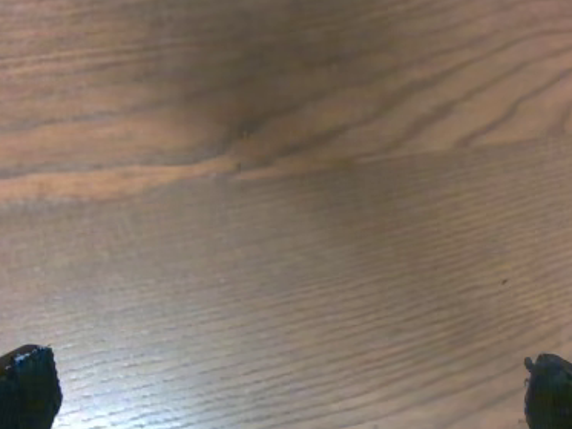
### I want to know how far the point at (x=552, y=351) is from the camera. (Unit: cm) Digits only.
31.2

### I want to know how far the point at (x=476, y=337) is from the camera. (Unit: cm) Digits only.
30.5

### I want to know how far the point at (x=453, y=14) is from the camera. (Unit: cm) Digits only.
32.3

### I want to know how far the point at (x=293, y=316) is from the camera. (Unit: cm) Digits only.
28.9

